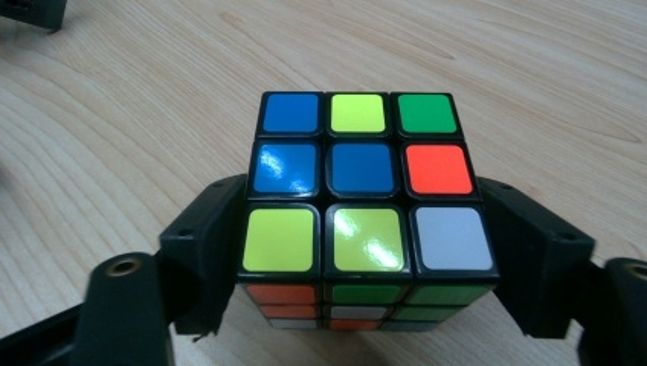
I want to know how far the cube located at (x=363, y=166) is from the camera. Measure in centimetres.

8 centimetres

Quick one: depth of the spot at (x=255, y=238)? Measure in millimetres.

66 millimetres

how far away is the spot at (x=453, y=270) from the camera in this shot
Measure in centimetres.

6 centimetres

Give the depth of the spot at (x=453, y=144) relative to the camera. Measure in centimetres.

8 centimetres

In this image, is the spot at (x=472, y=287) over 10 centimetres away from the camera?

no

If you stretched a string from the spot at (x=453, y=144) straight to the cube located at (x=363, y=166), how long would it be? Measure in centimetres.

2 centimetres

